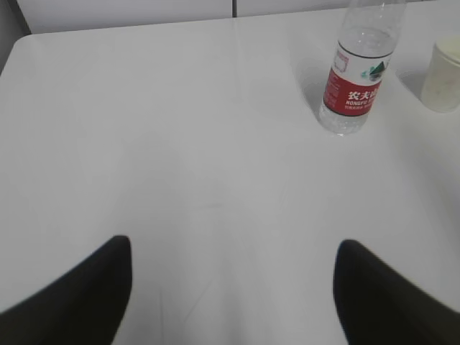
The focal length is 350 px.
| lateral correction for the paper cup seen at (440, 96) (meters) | right 0.260 |
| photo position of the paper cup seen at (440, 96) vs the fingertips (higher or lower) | higher |
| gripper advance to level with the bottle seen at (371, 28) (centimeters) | 25.8 |
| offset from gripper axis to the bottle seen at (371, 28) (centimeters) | right 12.7; up 7.4 |
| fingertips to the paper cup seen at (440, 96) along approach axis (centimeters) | 35.3 |
